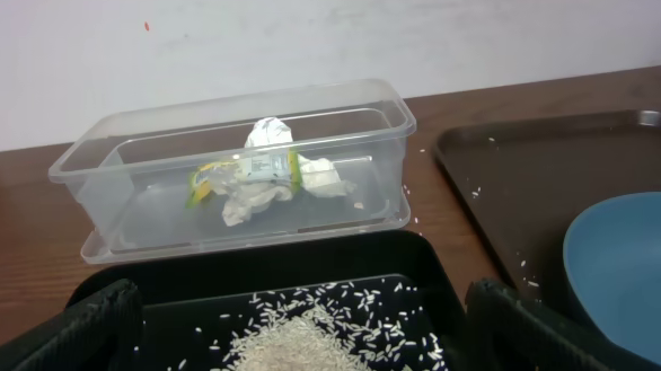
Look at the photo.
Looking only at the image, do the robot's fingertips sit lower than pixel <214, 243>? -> Yes.
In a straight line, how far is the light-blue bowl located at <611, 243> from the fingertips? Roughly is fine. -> About 0.29 metres from the light-blue bowl located at <611, 243>.
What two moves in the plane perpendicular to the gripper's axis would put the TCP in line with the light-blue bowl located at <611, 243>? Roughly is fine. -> The sideways and vertical offset from the gripper's axis to the light-blue bowl located at <611, 243> is 0.23 metres right and 0.10 metres down.
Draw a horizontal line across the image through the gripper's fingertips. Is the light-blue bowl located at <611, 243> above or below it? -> In the image, the light-blue bowl located at <611, 243> is above the gripper's fingertips.
